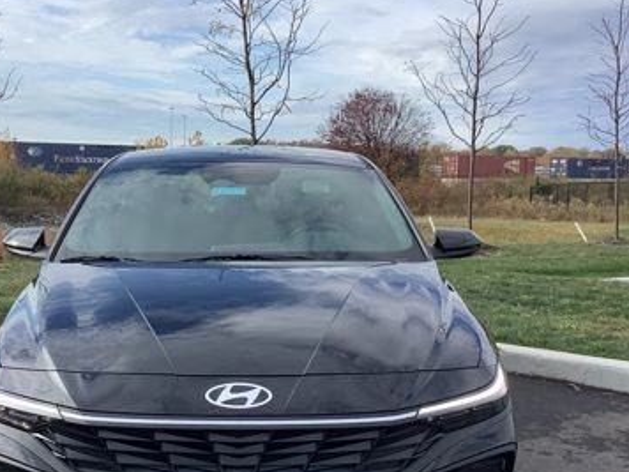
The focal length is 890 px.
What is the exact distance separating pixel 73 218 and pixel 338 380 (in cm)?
221

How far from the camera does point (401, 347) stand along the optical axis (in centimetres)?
317

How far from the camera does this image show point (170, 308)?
3348mm

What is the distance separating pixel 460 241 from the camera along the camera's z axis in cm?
490

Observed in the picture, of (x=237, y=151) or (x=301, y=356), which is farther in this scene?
(x=237, y=151)

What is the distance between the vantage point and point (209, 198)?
15.1 ft

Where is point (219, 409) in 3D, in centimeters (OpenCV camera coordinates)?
(-30, 55, 275)

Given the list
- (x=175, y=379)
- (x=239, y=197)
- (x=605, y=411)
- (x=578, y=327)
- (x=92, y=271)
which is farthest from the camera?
(x=578, y=327)

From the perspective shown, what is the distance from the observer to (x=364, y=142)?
6919cm

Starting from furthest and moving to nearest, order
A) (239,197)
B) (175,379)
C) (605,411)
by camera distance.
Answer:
(605,411)
(239,197)
(175,379)

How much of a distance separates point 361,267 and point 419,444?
1261mm

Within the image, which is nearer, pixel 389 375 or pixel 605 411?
pixel 389 375

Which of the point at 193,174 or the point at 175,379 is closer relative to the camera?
the point at 175,379

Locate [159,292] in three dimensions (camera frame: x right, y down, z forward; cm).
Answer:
(-62, 23, 353)

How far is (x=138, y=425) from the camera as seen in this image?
8.87 feet

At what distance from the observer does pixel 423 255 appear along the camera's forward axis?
4.34 meters

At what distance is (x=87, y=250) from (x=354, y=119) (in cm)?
6748

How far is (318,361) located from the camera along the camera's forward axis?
3000 millimetres

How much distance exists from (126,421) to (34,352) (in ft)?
1.94

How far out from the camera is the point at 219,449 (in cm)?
271

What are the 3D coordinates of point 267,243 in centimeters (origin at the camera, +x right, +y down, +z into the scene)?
(-23, 3, 428)

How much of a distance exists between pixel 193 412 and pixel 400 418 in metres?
0.66

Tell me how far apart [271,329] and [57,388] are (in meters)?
0.79
